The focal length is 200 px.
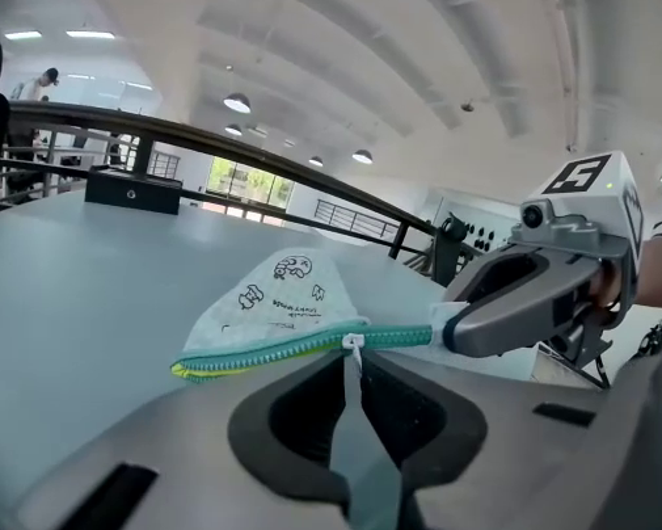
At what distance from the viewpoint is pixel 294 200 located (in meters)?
6.544

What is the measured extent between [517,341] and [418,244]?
4.791m

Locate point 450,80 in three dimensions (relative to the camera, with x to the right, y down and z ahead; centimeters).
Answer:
(206.1, -332.0, 234.1)

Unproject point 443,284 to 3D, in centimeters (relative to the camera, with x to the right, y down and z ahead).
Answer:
(77.3, 13.9, 123.9)

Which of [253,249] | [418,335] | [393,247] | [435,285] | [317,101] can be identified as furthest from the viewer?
[317,101]

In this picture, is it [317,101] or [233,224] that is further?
[317,101]

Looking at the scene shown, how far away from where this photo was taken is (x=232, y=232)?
49.4cm

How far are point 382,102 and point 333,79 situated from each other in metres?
1.253

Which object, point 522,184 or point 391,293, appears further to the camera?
point 522,184

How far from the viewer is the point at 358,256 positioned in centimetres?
73.4

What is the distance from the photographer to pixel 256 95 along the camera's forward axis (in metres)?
4.126

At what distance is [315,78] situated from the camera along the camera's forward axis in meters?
3.367

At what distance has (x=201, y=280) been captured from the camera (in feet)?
0.841

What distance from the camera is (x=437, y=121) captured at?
3670 millimetres

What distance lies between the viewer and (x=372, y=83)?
3211 millimetres

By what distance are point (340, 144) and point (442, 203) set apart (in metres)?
3.716

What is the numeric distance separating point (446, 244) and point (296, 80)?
16.253ft
